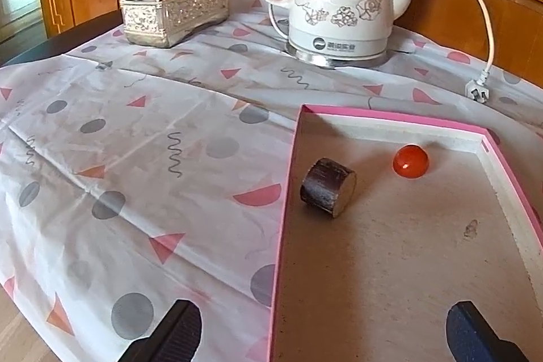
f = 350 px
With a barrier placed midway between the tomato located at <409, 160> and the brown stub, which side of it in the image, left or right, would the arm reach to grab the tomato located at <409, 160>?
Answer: right
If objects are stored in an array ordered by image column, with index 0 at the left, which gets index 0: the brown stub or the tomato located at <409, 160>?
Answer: the brown stub
